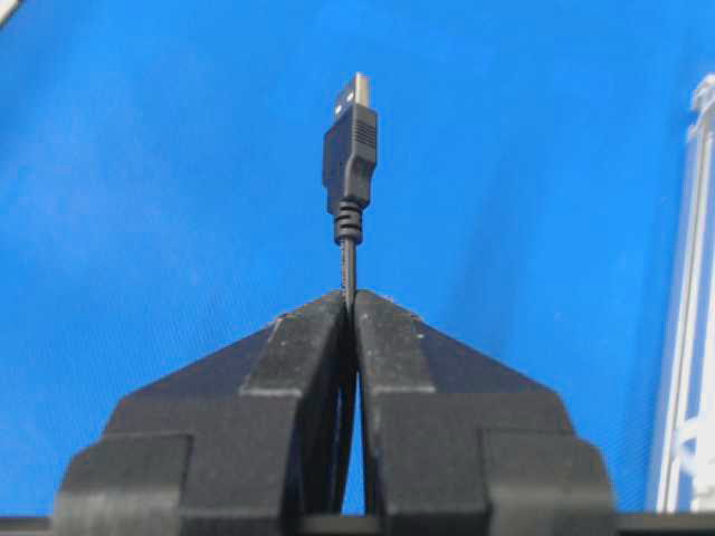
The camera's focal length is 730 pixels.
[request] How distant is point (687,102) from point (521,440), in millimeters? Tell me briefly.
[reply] 261 mm
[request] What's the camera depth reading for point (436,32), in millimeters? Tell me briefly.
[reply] Looks like 302 mm.
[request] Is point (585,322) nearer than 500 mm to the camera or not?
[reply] yep
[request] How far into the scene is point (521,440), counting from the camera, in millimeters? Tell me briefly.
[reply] Maybe 83 mm.
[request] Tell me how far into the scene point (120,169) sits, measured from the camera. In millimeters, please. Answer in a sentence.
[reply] It's 256 mm away.
